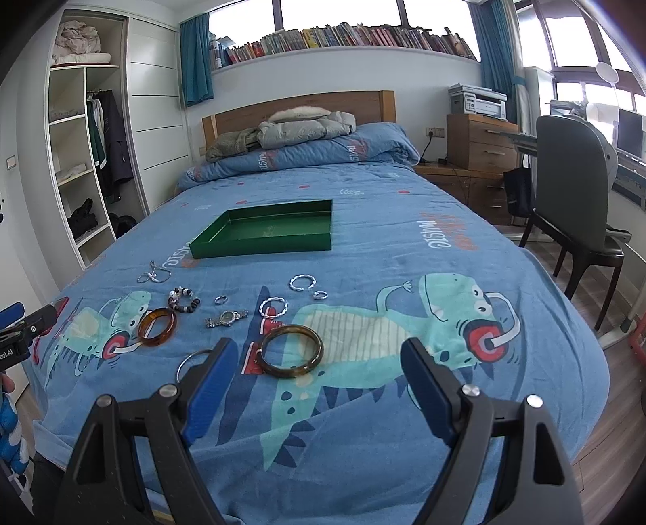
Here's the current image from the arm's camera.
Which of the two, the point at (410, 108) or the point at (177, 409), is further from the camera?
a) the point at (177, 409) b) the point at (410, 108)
b
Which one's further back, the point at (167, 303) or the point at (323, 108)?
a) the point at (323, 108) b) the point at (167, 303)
a
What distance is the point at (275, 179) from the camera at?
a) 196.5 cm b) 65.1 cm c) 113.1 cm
c
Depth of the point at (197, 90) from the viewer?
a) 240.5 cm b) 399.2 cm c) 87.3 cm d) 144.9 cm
d
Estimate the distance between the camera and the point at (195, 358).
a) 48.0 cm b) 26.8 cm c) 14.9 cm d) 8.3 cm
b
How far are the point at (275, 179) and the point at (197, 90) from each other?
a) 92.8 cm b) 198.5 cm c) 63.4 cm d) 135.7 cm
d
